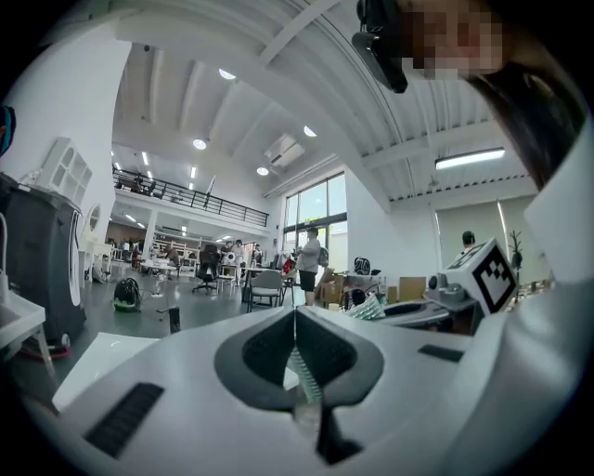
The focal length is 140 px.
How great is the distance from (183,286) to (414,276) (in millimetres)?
5653

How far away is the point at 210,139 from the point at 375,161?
628.2cm

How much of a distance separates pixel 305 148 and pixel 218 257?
4.977 m

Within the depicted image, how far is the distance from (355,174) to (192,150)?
6.817 meters

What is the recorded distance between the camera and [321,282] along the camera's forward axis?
3.627 m

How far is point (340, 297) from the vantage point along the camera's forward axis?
3195mm

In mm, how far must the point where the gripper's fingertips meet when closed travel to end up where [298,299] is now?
3611

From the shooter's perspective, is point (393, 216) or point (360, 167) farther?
point (393, 216)

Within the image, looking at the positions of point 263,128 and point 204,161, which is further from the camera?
point 204,161

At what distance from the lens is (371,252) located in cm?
340.8

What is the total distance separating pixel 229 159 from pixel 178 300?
6.445 m

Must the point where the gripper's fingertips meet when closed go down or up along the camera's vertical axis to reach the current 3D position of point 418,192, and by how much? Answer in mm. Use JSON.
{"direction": "up", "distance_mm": 1085}

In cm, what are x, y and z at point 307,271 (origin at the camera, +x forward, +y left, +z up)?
(271.0, -25.9, -68.6)

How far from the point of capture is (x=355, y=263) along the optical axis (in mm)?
3161

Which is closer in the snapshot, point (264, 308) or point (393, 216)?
point (264, 308)

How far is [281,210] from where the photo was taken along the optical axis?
6.658 m

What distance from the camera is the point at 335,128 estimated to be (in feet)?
4.680

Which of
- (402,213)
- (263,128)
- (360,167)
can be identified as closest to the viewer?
(360,167)

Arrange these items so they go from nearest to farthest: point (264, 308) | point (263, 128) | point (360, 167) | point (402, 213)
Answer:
point (360, 167) → point (264, 308) → point (402, 213) → point (263, 128)

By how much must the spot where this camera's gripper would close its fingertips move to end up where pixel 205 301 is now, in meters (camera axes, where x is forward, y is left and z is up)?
(2.176, 1.716, -1.185)

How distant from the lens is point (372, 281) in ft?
9.614

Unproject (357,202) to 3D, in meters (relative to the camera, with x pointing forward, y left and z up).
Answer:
(3.919, -1.896, 1.053)

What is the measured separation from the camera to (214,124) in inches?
156.62

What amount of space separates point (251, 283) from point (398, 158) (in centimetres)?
272.6

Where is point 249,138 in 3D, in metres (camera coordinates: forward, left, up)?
(4.685, 1.781, 3.904)

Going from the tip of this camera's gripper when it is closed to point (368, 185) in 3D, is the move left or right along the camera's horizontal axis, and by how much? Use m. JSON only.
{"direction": "right", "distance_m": 1.341}

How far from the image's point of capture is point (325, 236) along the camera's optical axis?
16.240 ft
